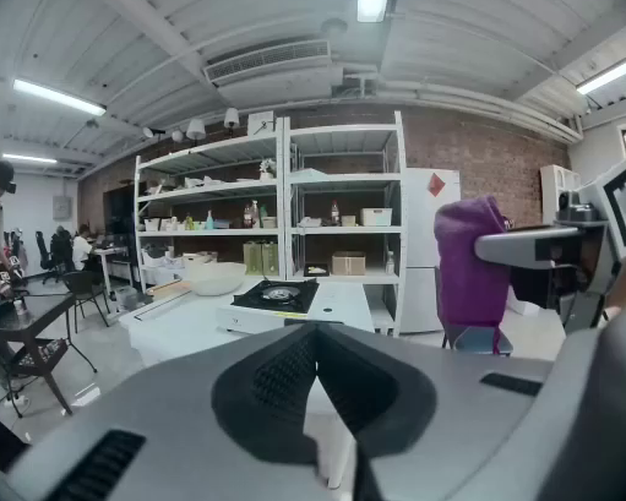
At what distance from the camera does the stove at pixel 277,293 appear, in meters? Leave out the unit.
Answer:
0.57
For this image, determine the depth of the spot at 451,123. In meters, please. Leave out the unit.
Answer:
1.73
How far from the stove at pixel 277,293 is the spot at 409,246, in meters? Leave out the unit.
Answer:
1.30
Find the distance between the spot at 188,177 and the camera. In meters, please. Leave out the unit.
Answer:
2.23
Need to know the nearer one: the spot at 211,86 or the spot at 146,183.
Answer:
spot at 211,86
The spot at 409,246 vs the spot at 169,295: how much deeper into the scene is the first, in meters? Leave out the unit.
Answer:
0.78
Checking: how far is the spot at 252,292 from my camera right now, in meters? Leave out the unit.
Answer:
0.56
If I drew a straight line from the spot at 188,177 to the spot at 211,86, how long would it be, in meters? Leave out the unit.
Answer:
1.28
